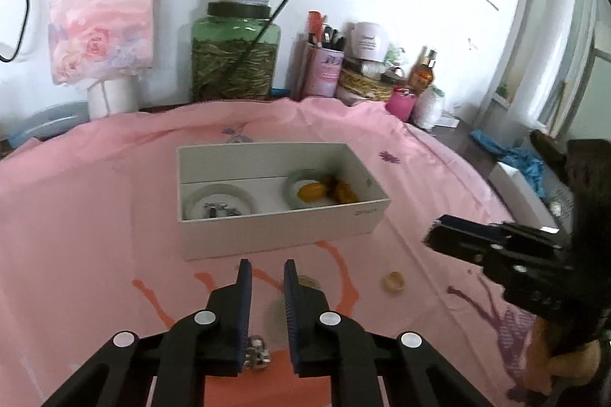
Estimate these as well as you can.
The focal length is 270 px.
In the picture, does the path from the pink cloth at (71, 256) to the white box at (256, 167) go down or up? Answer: Up
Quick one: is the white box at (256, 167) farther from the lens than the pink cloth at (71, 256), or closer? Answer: Farther
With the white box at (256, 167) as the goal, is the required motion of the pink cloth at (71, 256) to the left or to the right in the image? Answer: Right
